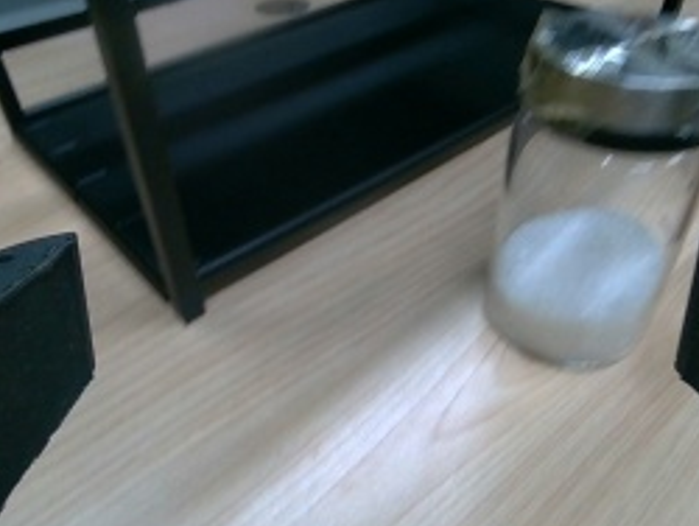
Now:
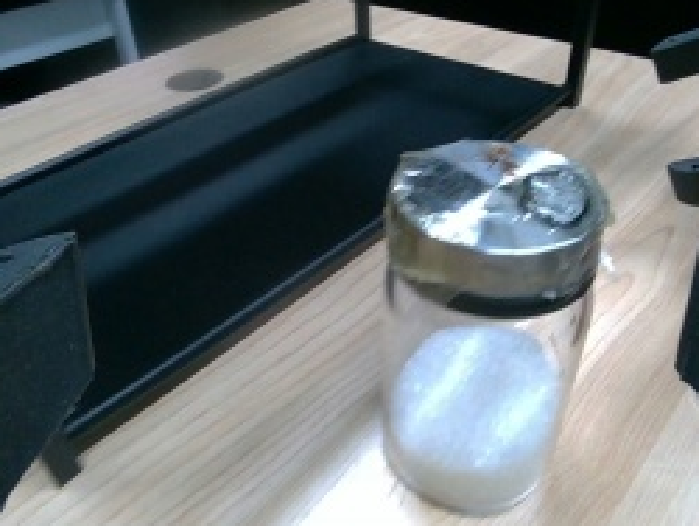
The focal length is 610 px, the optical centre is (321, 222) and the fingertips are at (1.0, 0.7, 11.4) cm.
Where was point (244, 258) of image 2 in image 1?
[342, 154]
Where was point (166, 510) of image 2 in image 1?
[285, 348]
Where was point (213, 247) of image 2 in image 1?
[310, 144]
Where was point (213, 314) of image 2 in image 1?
[317, 196]
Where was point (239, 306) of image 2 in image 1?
[340, 191]
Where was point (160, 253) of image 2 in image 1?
[258, 147]
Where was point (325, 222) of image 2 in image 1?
[419, 127]
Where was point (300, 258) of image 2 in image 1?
[397, 156]
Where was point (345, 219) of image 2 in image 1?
[440, 124]
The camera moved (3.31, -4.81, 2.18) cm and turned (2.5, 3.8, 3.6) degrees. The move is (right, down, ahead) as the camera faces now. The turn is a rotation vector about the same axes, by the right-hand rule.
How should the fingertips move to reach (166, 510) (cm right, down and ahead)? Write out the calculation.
In image 1: (285, 348)
Lens distortion: small
Without the rotation = (285, 348) rotated by (-2.5, -3.8, -3.6) degrees = (253, 380)
Disparity in y = 380 − 510 = -130 px
Pixels from centre = 380 − 222 = 158 px
Depth = (focal length × move down − pixels from centre × move ahead) / disparity = (610 × (-4.81) − 158 × 2.18) / (-130) = (-2934.1 − 344.44) / (-130) = -3278.54 / (-130) = 25.2 cm
Right of the camera = (x − centre x) × depth / focal length = (166 − 321) × 25.2 / 610 = -6.4 cm
Down from the camera = (y − centre y) × depth / focal length = (510 − 222) × 25.2 / 610 = 11.9 cm
From the fingertips = (right, down, depth) − fingertips = (-6.4, 11.9, 25.2) − (1.0, 0.7, 11.4) = (-7.4, 11.2, 13.8) cm
Between the fingers? no
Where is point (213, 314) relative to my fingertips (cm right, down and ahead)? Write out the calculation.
In image 1: (317, 196)
Lens distortion: small
Without the rotation = (317, 196) rotated by (-2.5, -3.8, -3.6) degrees = (276, 224)
Disparity in y = 224 − 314 = -90 px
Pixels from centre = 224 − 222 = 2 px
Depth = (focal length × move down − pixels from centre × move ahead) / disparity = (610 × (-4.81) − 2 × 2.18) / (-90) = (-2934.1 − 4.36) / (-90) = -2938.46 / (-90) = 32.6 cm
Right of the camera = (x − centre x) × depth / focal length = (213 − 321) × 32.6 / 610 = -5.8 cm
Down from the camera = (y − centre y) × depth / focal length = (314 − 222) × 32.6 / 610 = 4.9 cm
From the fingertips = (right, down, depth) − fingertips = (-5.8, 4.9, 32.6) − (1.0, 0.7, 11.4) = (-6.8, 4.2, 21.2) cm
Between the fingers? no
